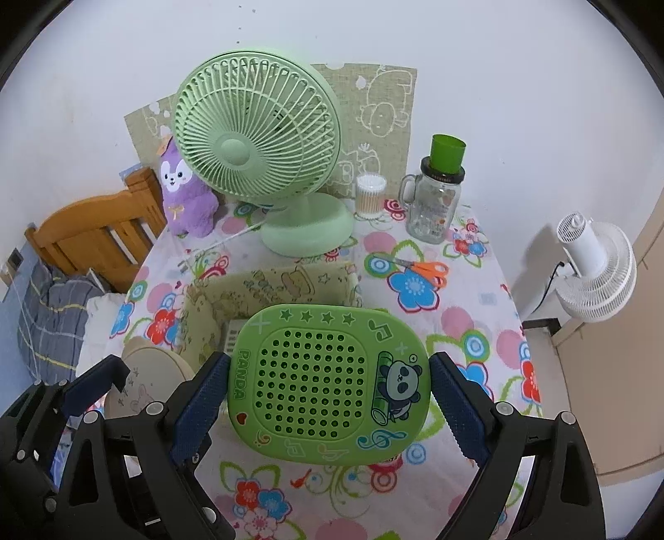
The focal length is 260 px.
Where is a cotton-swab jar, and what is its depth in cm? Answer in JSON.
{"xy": [369, 186], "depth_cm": 42.0}
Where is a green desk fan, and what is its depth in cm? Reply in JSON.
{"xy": [257, 126], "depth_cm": 20.7}
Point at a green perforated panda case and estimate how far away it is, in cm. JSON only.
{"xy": [326, 383], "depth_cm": 10.3}
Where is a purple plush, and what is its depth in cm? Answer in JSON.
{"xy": [190, 203], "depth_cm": 41.7}
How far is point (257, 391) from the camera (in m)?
0.101
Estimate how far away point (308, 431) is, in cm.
9.4
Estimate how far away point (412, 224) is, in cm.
42.0
